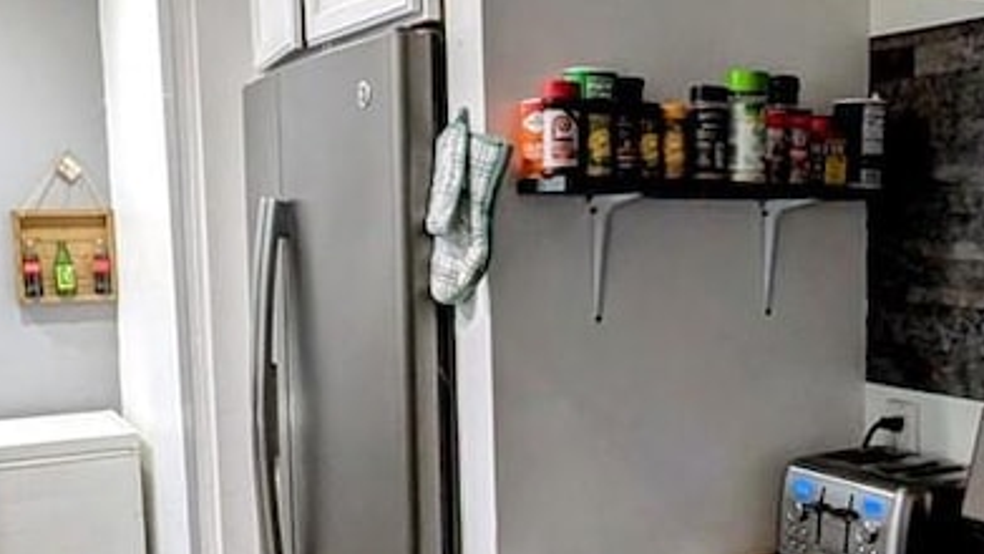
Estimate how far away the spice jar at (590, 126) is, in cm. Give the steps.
Edge pixels: (592, 68), (596, 183)
Actual span ≈ 16.4 cm
Span in the image = √((596 - 592)² + (183 - 68)²) = 115 px
Focal length ≈ 1200 px
Distance = focal length × actual span / span in the image = 1200 × 16.4 / 115 = 171.1 cm
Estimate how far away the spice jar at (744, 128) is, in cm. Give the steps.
Edge pixels: (747, 69), (747, 188)
Actual span ≈ 18.3 cm
Span in the image = 188 - 69 = 119 px
Distance = focal length × actual span / span in the image = 1200 × 18.3 / 119 = 184.5 cm
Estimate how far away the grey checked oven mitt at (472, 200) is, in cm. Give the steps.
Edge pixels: (477, 129), (442, 308)
Actual span ≈ 26.9 cm
Span in the image = √((477 - 442)² + (308 - 129)²) = 182 px
Distance = focal length × actual span / span in the image = 1200 × 26.9 / 182 = 177.4 cm
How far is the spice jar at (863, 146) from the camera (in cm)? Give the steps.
Edge pixels: (857, 100), (872, 193)
Actual span ≈ 15.8 cm
Span in the image = √((872 - 857)² + (193 - 100)²) = 94 px
Distance = focal length × actual span / span in the image = 1200 × 15.8 / 94 = 201.7 cm
